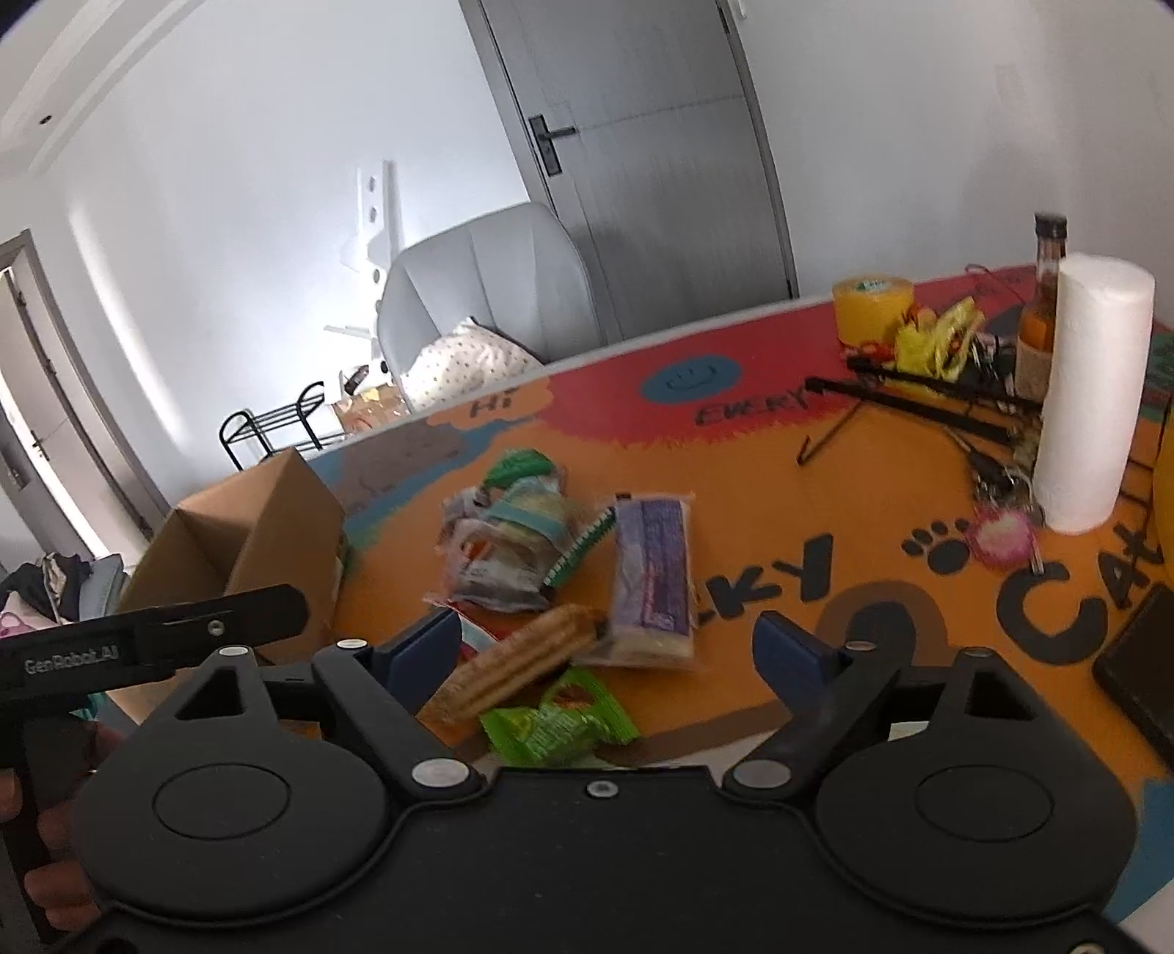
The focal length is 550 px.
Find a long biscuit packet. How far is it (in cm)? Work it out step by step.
Position in the image: (524, 660)
Edges: (494, 644), (527, 688)
Apparent size = sqrt((527 - 494)^2 + (688 - 644)^2) = 55 px
Real size: about 2.6 cm
Depth = focal length * real size / apparent size = 550 * 2.6 / 55 = 26.0 cm
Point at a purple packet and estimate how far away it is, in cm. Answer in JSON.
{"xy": [653, 580], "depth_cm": 26.8}
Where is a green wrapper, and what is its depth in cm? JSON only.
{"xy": [558, 722], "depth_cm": 22.6}
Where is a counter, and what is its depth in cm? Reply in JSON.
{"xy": [844, 483], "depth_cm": 32.7}
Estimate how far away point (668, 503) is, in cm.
33.1
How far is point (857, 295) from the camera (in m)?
0.433
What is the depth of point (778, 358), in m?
0.488
